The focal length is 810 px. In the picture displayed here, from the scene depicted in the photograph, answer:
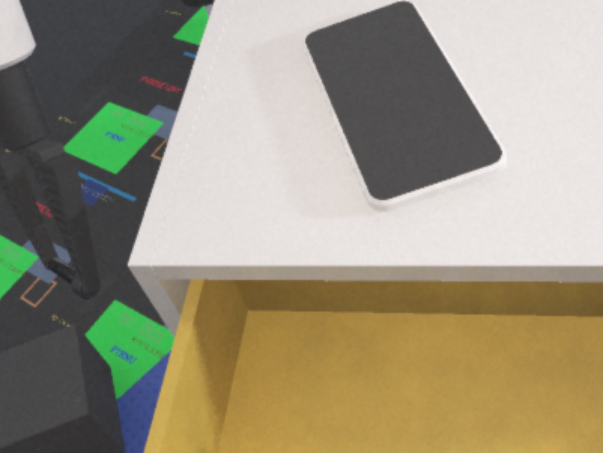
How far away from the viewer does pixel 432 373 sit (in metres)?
0.463

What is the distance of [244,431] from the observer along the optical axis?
46.5 cm

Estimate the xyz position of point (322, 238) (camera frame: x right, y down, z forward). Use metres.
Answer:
(0.010, 0.006, 0.403)

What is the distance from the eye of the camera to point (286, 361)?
48.8cm

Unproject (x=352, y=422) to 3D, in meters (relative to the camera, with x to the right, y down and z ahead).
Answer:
(0.029, 0.110, 0.455)

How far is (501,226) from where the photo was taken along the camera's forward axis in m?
0.385

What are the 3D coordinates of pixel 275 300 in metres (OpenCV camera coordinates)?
(-0.016, 0.046, 0.502)

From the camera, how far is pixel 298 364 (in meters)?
0.485

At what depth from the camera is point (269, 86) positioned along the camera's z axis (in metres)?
0.482

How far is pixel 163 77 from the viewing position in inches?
35.01

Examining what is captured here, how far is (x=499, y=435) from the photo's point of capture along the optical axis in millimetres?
433

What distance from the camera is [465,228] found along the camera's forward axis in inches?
15.29
